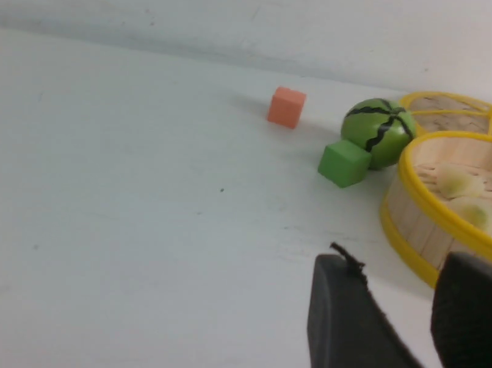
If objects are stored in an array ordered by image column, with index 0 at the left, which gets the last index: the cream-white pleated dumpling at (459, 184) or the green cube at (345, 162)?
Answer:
the cream-white pleated dumpling
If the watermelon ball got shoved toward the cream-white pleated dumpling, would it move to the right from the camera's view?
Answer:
yes
